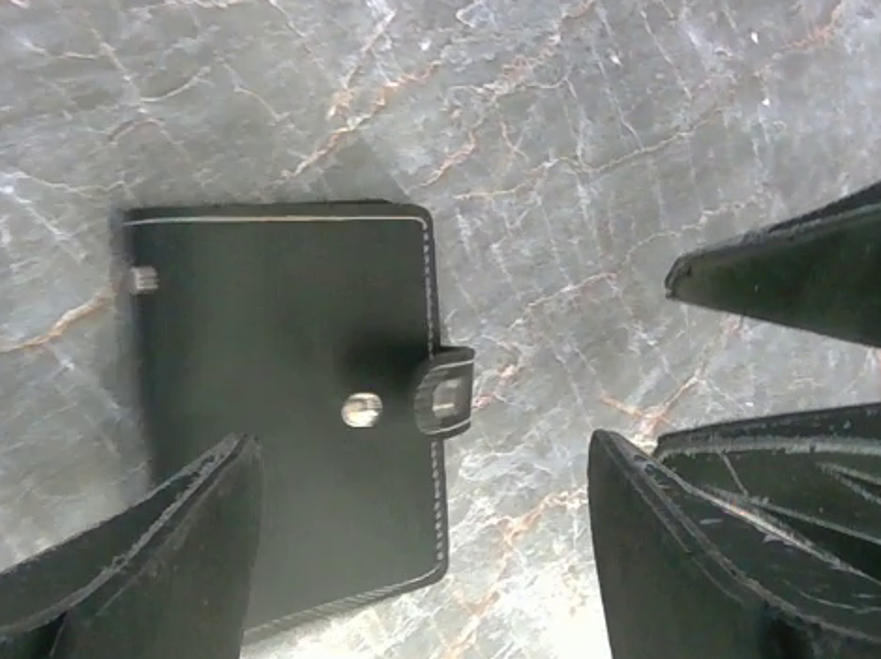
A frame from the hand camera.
How big is the sideways gap from the hand to the black cover @ [285, 292], and which way? (in cm) Roughly is fine. Left: 4 centimetres.
Tool tip moves 10 centimetres along its heading. Still short of the black cover @ [285, 292] afterwards? Answer yes or no. No.
